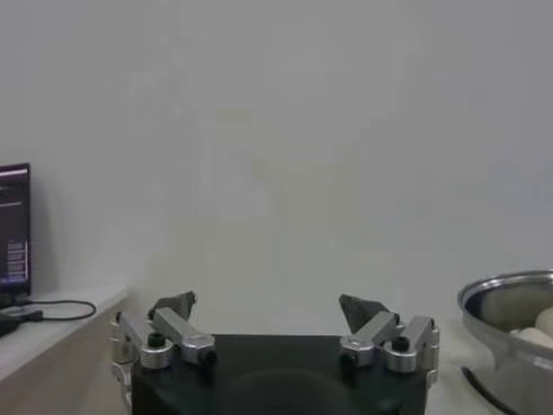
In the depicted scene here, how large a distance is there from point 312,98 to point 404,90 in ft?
0.535

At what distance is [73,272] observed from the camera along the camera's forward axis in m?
0.720

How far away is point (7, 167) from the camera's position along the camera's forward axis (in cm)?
68.4

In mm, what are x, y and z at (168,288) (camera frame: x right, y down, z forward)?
(-210, 156, 706)

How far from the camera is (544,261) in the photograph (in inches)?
25.85

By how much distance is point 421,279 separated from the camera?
67.5 cm

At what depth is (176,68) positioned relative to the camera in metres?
0.700

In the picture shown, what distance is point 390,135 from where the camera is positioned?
674 mm

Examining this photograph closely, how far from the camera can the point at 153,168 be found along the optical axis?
70.4cm

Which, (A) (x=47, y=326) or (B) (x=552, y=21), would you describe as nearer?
(A) (x=47, y=326)

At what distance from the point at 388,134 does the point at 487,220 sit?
22.7 centimetres

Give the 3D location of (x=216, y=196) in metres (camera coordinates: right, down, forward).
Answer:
(-0.114, -0.020, 0.696)

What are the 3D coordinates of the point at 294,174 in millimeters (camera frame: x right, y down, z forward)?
(32, -61, 686)

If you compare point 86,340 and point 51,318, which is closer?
point 51,318

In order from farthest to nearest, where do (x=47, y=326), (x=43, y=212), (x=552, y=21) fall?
1. (x=43, y=212)
2. (x=552, y=21)
3. (x=47, y=326)

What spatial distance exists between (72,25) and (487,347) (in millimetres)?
861

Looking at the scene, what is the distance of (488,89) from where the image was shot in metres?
0.662

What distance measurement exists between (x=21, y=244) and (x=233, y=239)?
1.323 feet

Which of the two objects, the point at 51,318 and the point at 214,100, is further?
the point at 214,100

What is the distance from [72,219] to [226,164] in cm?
33.3

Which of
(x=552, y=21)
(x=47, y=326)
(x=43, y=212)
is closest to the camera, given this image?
(x=47, y=326)

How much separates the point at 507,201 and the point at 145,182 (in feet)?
2.150

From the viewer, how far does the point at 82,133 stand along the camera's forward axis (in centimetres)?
71.3
